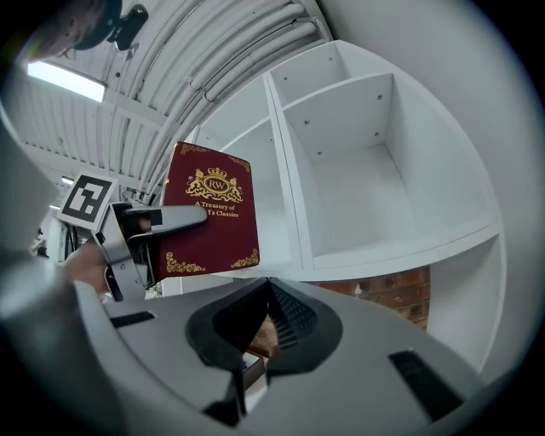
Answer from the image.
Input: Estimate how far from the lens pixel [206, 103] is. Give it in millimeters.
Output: 826 mm
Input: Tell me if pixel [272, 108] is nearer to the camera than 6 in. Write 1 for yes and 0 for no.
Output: 0
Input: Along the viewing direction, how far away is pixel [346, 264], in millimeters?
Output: 129 mm
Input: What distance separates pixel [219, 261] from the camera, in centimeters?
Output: 17.2 cm
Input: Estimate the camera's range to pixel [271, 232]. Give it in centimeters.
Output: 48.3 cm
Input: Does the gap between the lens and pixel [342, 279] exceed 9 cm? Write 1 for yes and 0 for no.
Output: 1
